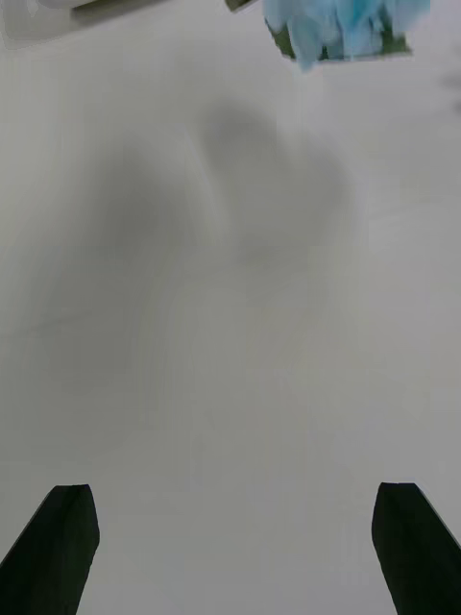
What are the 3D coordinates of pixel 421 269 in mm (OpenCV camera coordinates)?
(166, -33, 319)

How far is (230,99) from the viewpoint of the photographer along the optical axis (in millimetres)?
425

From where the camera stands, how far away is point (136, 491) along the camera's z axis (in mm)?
277

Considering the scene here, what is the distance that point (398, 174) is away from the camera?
35.9 centimetres

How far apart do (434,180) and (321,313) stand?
6.91 inches

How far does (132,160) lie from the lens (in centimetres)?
40.6

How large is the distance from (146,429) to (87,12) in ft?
1.887

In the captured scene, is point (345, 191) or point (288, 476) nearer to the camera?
point (288, 476)

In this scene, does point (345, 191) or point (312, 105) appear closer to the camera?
point (345, 191)

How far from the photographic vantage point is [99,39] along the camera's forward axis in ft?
1.636

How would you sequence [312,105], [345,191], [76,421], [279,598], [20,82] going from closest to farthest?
1. [279,598]
2. [76,421]
3. [345,191]
4. [312,105]
5. [20,82]

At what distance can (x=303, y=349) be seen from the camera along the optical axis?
11.96 inches

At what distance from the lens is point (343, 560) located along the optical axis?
0.807ft

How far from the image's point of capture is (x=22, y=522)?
10.96 inches

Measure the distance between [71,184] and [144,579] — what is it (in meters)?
0.368

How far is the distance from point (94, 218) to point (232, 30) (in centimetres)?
31.2

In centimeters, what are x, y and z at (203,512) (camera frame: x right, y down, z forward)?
(-1.6, 14.5, 26.7)

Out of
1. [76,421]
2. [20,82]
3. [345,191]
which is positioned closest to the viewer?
[76,421]

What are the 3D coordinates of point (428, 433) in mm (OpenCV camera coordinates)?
(146, 90, 269)

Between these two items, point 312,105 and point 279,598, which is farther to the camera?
point 312,105

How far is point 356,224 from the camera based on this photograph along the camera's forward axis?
13.49 inches

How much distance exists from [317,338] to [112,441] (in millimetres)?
181

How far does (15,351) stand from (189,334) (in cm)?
15.8
